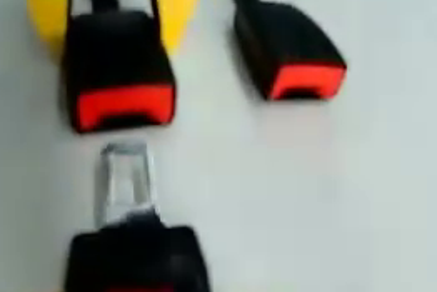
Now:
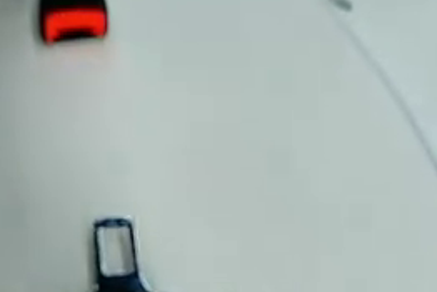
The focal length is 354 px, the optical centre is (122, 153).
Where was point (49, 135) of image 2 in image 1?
[295, 239]
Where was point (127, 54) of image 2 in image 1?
[348, 121]
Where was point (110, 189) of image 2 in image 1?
out of view
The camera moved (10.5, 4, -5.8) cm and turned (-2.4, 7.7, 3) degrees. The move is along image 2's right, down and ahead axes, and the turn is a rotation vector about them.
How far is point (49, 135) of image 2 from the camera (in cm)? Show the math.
In image 1: (295, 239)
Lens distortion: too large to triangulate
Estimated depth: about 21.3 cm
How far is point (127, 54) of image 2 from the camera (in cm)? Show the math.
In image 1: (348, 121)
Lens distortion: too large to triangulate
Estimated depth: about 25.5 cm
